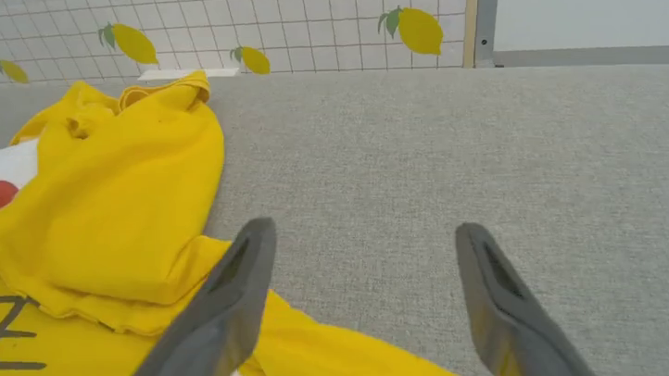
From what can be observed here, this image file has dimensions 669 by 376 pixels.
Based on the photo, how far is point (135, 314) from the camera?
0.192 m

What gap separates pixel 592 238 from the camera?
8.23 inches

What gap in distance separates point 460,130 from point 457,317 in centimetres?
14.5

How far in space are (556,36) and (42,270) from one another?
1030 mm

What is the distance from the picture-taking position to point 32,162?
26.2 cm

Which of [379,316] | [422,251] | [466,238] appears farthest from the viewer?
[422,251]

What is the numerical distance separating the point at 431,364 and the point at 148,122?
0.206 metres

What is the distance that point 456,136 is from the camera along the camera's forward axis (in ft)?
0.939

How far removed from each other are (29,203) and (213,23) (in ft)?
2.469

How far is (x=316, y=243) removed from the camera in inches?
8.90

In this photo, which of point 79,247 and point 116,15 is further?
point 116,15

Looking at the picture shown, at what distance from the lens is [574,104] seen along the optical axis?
30.6 centimetres

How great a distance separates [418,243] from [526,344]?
0.148m

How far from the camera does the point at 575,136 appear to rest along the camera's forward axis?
27.3 cm

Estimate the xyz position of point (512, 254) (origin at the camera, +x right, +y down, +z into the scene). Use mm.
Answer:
(82, 31, 207)

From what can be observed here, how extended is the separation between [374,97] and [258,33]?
1.997 ft

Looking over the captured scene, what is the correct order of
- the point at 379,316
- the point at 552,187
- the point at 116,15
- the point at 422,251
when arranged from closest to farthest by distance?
the point at 379,316, the point at 422,251, the point at 552,187, the point at 116,15

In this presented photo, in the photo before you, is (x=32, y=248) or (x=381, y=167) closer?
(x=32, y=248)

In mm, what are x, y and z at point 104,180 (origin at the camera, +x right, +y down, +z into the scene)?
(-117, -4, 235)

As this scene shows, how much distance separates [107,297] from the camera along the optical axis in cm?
19.9

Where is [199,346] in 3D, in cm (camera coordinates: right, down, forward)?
(-2.1, 2.5, 7.1)

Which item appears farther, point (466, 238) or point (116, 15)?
point (116, 15)

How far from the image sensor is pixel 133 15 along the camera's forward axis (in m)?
0.902
